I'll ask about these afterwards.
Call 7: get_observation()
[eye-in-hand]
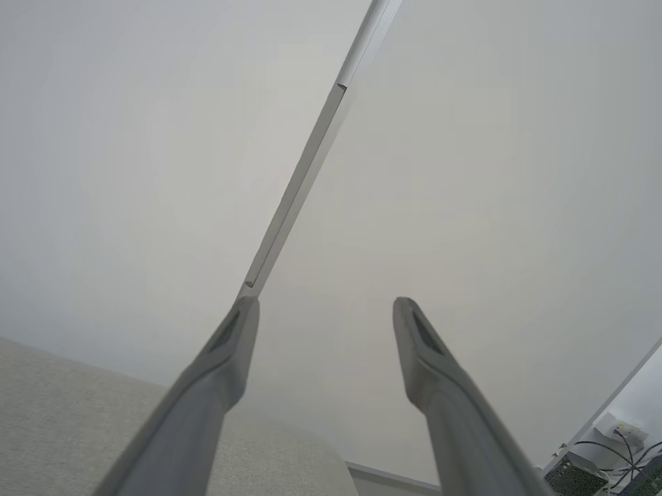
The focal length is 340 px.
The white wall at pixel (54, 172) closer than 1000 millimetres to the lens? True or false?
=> True
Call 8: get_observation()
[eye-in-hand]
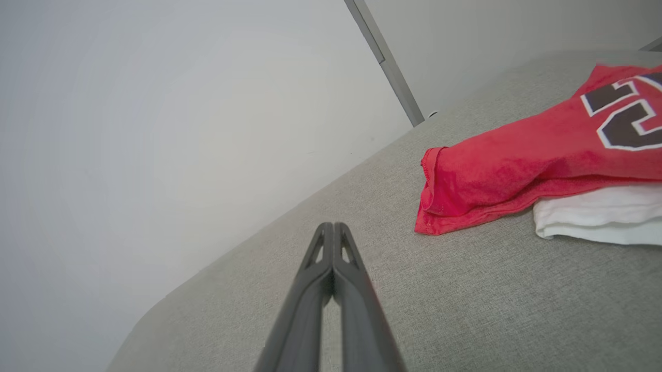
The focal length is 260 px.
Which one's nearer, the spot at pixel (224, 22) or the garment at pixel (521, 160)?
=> The garment at pixel (521, 160)
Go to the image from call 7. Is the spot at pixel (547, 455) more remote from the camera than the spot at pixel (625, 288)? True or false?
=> True
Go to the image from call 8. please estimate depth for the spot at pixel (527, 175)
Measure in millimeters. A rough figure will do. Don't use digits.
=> One hundred seventy-seven millimetres
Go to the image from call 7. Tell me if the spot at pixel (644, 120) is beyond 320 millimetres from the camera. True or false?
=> True
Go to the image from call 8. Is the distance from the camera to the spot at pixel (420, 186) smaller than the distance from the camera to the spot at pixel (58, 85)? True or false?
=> True
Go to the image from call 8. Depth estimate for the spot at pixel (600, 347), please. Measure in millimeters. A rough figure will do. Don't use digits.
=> One hundred twenty-five millimetres
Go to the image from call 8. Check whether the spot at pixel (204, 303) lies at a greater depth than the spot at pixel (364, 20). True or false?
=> False
